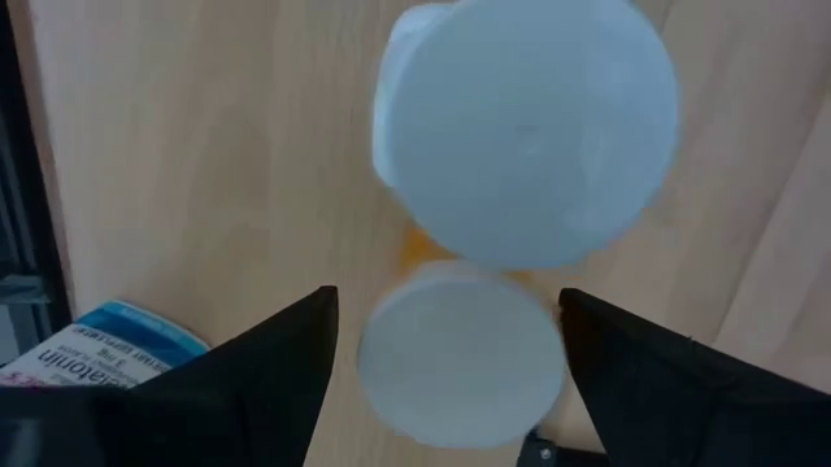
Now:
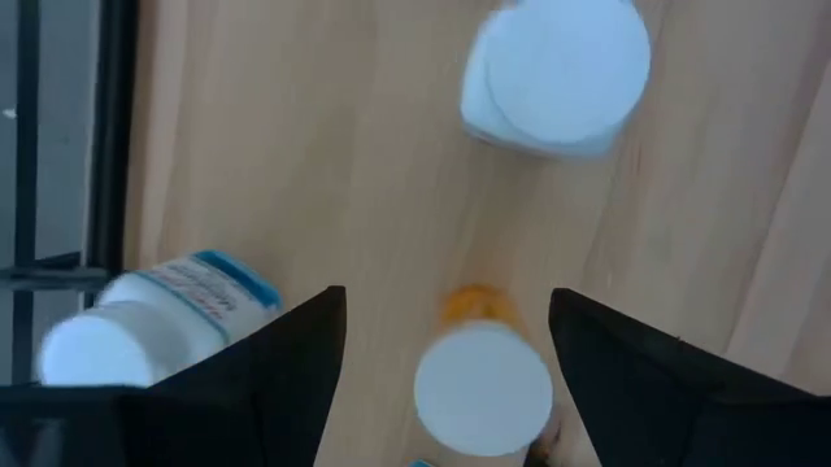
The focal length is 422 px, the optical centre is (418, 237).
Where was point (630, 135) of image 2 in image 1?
hidden
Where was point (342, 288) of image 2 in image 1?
on the gripper
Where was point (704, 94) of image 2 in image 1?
[720, 25]
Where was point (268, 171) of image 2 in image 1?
[160, 207]
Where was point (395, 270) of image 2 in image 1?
hidden
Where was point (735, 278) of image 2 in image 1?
[741, 242]
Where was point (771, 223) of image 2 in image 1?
[788, 179]
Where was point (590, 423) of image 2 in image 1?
on the gripper
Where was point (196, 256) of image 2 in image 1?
[89, 321]
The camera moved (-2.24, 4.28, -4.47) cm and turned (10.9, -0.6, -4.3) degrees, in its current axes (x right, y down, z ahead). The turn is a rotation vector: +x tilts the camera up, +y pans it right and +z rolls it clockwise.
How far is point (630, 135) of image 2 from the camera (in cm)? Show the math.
Same point in image 1: hidden, so can't triangulate
Depth by eye ≈ 31.7 cm
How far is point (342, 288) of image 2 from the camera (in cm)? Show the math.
Same point in image 1: it moves with the camera, so can't triangulate
Depth by eye ≈ 10.4 cm
